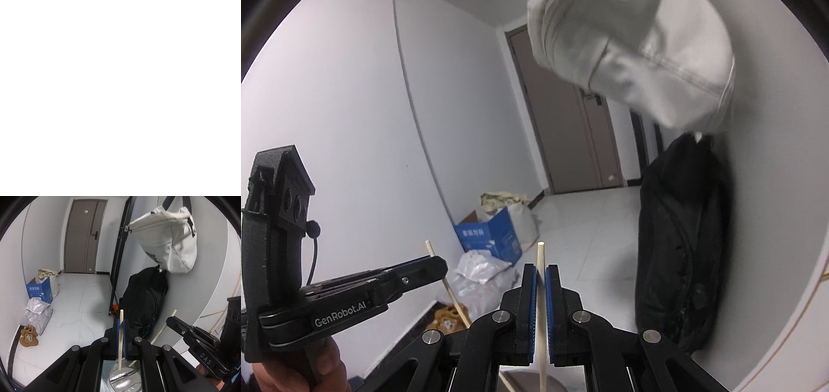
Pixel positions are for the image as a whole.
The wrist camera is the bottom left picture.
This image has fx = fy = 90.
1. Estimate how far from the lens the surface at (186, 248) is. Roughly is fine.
It's about 21 cm away.
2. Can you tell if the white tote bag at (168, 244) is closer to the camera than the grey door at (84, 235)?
yes
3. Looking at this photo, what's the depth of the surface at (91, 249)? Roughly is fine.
Looks like 191 cm.
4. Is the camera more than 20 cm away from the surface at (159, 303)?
yes
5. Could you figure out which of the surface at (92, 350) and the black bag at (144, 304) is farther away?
The black bag at (144, 304) lies farther out.
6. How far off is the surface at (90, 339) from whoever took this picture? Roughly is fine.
Roughly 83 cm from the viewpoint.
